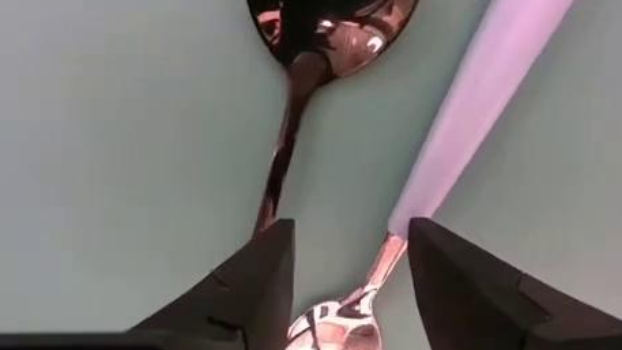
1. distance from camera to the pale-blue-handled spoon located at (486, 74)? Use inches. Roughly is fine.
I'd say 4 in.
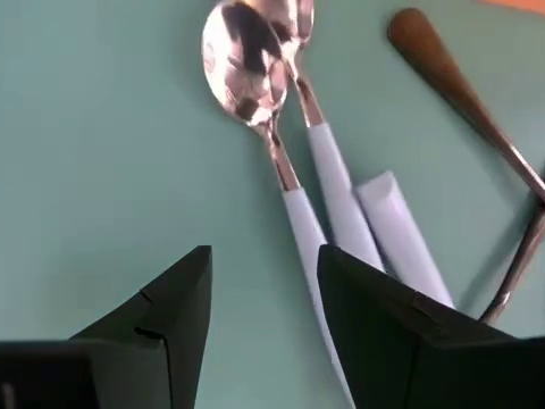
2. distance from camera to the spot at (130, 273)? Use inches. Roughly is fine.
I'd say 5 in.
